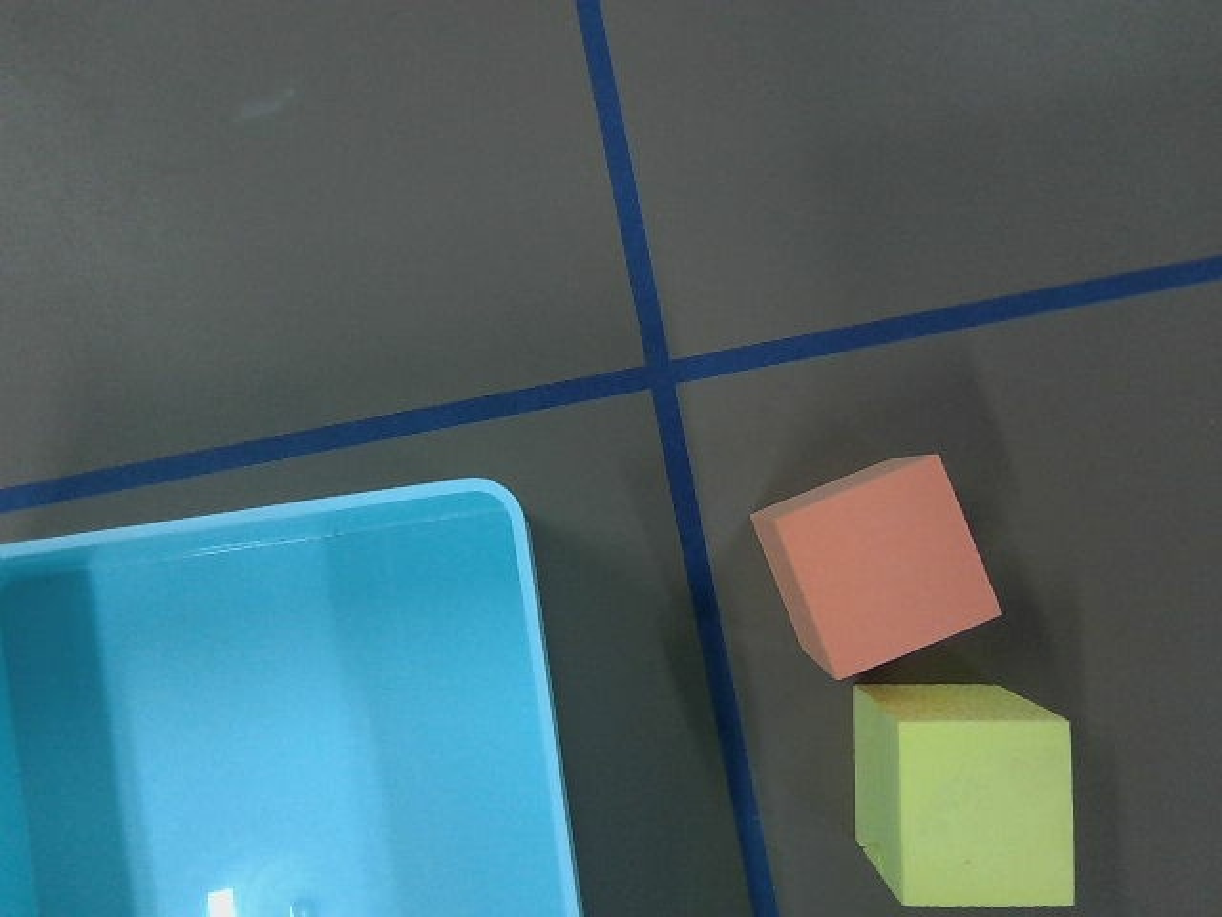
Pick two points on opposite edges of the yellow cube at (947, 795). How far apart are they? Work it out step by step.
Physical span ~ 8.4 cm
Edges: (854, 795), (1074, 795)
Apparent span = 1074 - 854 = 220 px
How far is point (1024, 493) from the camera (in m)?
0.371
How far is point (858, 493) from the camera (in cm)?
31.2
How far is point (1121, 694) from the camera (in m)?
0.369
